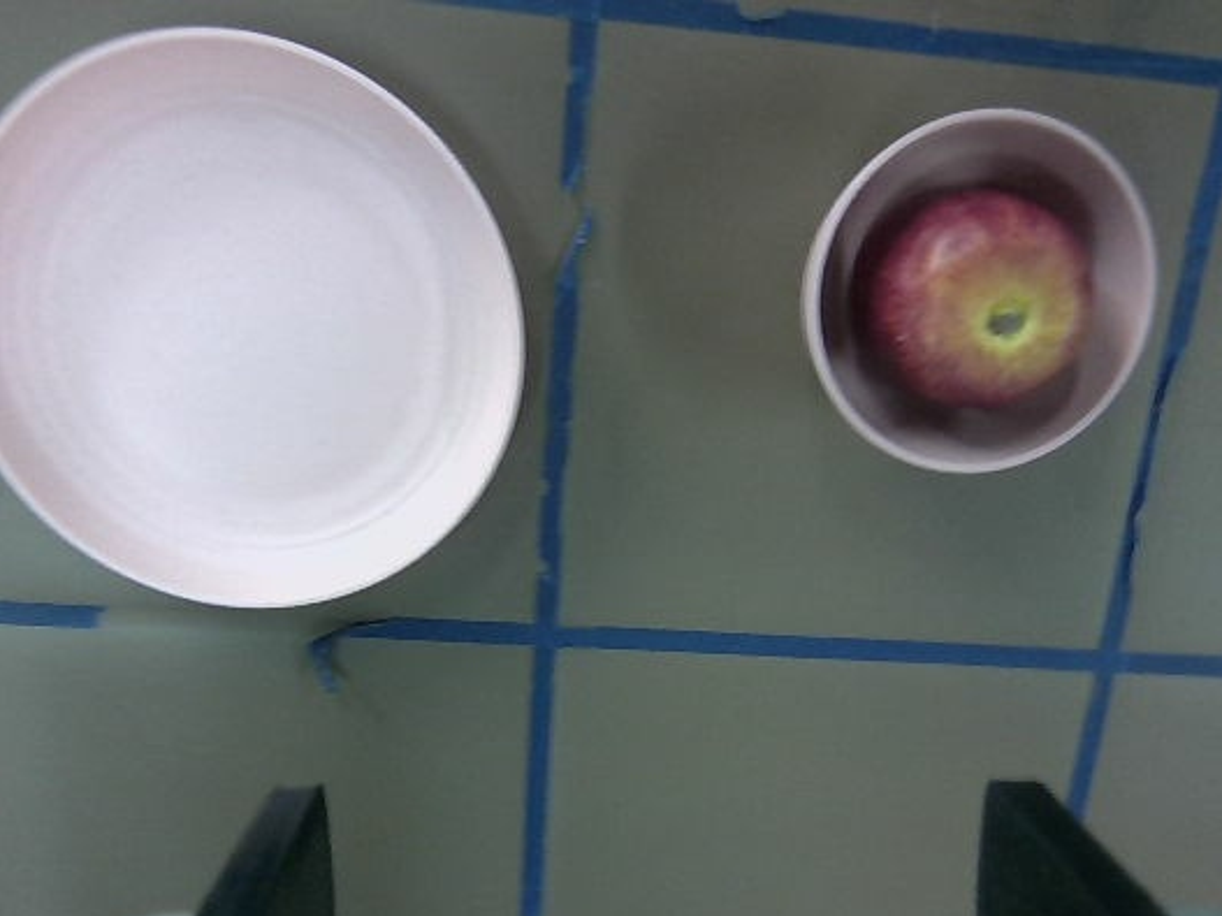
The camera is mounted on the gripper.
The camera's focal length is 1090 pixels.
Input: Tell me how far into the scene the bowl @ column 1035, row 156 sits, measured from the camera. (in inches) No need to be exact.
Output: Roughly 14in.
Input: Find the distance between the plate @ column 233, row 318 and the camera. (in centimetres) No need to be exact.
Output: Roughly 40cm.
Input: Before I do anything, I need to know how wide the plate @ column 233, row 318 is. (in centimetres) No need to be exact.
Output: Roughly 20cm.
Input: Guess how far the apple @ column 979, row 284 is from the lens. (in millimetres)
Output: Roughly 352mm.
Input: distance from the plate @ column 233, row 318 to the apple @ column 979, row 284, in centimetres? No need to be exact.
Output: Roughly 26cm.
